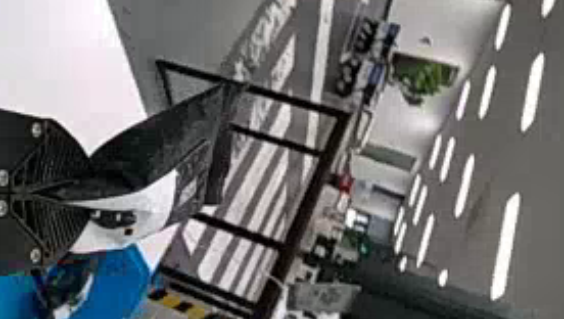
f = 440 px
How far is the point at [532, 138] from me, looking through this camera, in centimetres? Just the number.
563.6
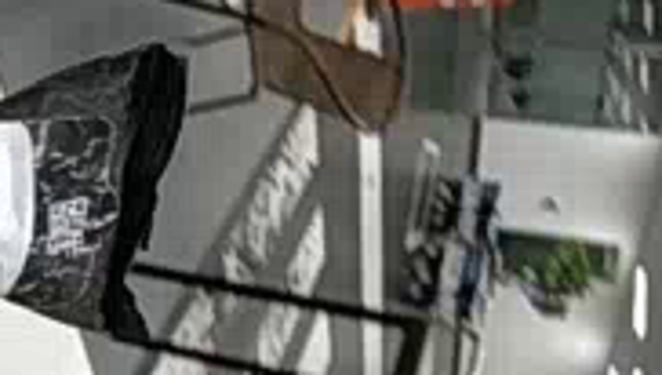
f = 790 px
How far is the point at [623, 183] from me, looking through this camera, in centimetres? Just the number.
1037.3
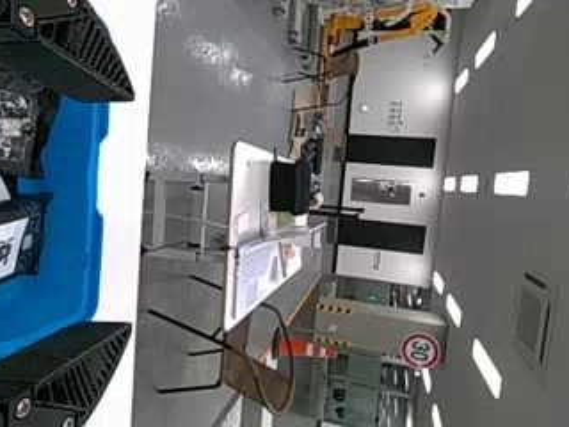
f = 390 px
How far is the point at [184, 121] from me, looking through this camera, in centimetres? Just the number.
224.2
